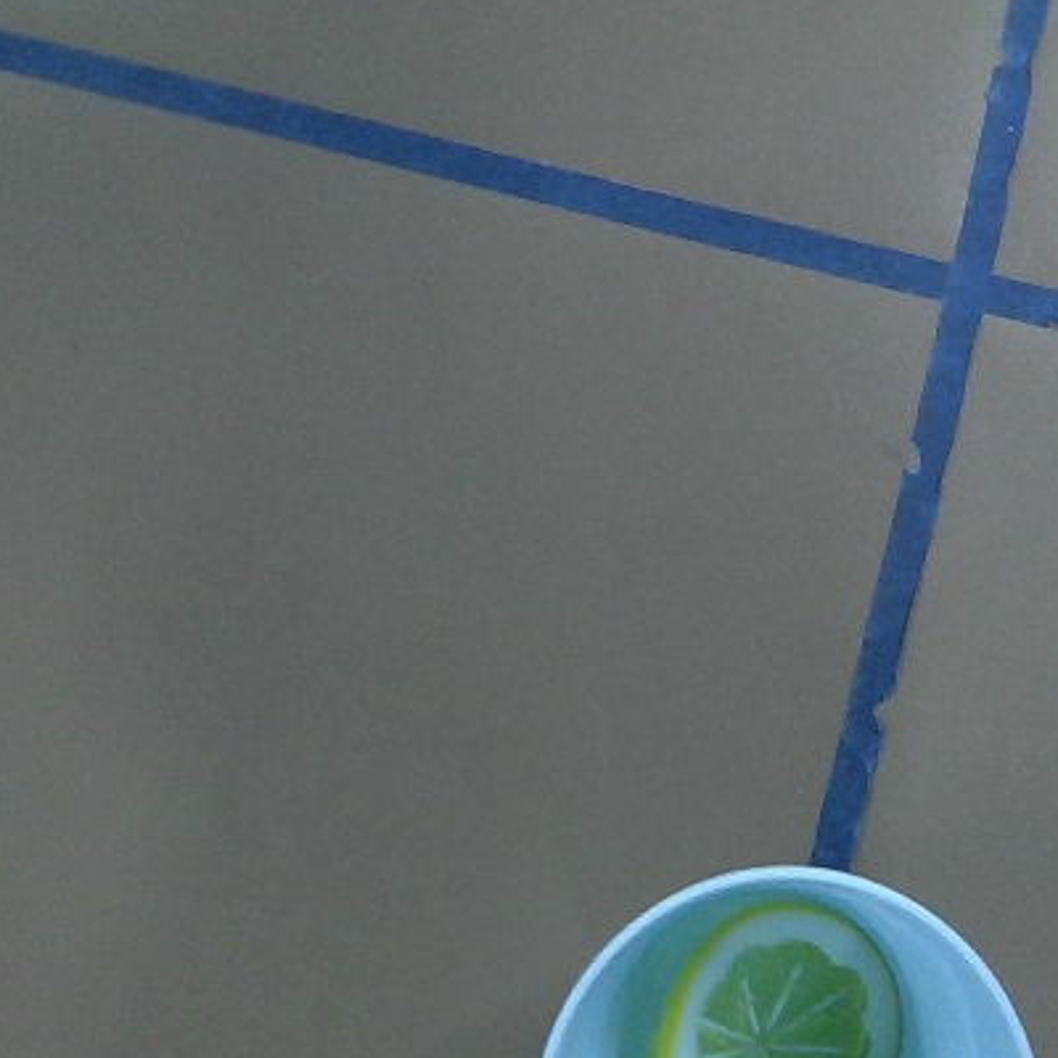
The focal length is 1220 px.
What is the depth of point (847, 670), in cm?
27.4
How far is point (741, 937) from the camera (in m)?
0.254
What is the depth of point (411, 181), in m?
0.287
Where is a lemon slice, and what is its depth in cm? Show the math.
Location: (781, 1014)
Edge pixels: (659, 1034), (900, 1034)
Apparent size = 900 - 659 = 241 px
True size ~ 5.0 cm
Depth = focal length * true size / apparent size = 1220 * 5.0 / 241 = 25.3 cm
